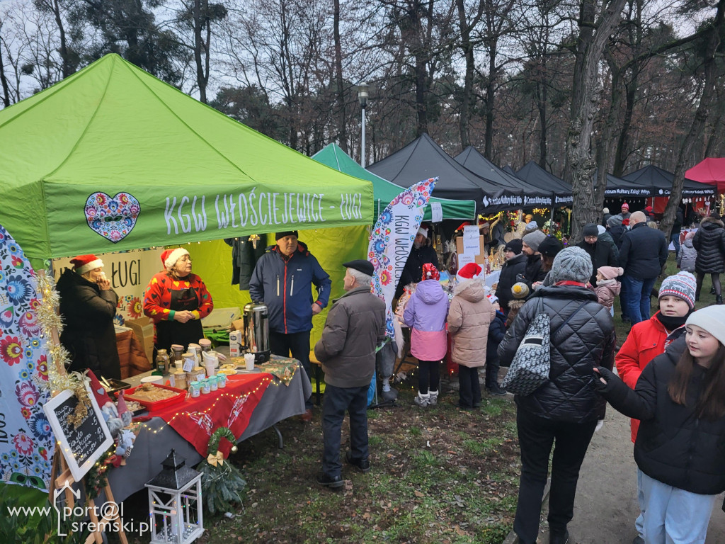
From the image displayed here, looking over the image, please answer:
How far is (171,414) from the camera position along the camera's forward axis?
3213 millimetres

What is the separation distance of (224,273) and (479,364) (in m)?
3.73

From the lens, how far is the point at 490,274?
8273mm

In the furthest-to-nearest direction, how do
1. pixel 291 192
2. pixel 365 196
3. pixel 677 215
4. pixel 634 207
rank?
pixel 634 207 > pixel 677 215 > pixel 365 196 > pixel 291 192

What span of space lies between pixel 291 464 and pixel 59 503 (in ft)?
6.11

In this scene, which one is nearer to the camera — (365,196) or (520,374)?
(520,374)

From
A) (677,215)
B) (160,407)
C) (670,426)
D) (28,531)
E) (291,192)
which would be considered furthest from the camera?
(677,215)

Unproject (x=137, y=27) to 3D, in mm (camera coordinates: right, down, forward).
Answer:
(-8488, -9209, 18375)

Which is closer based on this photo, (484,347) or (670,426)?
(670,426)

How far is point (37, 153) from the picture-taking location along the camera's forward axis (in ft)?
9.66

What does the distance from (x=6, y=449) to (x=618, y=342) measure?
24.7 feet

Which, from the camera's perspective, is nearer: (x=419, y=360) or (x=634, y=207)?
(x=419, y=360)

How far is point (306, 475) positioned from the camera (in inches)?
154

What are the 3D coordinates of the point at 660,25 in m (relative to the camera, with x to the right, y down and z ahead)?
(9.70, -8.01, 15.85)

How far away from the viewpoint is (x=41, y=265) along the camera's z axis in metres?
2.49

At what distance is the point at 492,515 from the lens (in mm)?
3459

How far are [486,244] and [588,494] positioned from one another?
23.2 ft

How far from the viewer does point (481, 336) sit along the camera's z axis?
5184mm

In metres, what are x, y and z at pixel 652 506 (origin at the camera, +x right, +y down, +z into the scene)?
(1.48, 1.20, 2.49)

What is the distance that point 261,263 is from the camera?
4.66 metres

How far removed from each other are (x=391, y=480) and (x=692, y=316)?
2.55 meters

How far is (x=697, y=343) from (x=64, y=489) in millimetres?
3119

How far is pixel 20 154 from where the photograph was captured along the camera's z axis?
291cm
